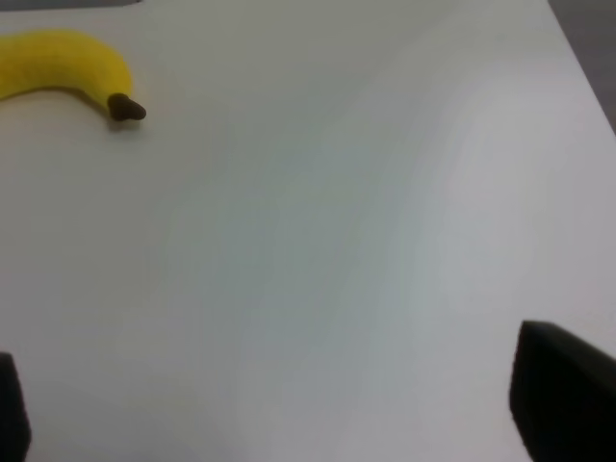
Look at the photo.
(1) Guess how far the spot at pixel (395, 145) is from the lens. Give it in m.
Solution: ~0.503 m
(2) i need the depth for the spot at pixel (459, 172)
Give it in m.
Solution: ~0.487 m
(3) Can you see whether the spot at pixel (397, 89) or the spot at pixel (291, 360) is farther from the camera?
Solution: the spot at pixel (397, 89)
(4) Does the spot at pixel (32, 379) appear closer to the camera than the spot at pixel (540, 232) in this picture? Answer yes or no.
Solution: yes
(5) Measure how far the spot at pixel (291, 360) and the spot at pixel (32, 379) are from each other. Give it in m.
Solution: ~0.165 m
